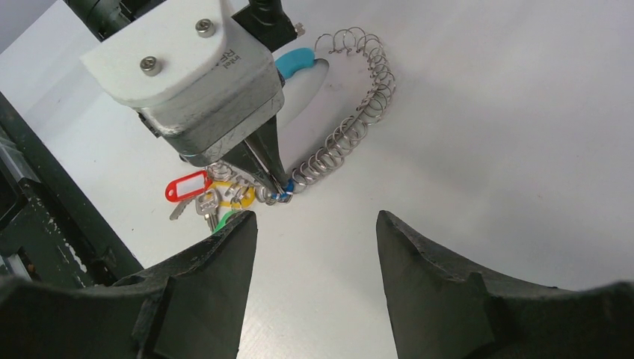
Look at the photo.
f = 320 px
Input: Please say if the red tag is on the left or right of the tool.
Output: Should be left.
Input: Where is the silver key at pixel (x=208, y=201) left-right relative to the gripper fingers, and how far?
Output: It's 9.9 cm left.
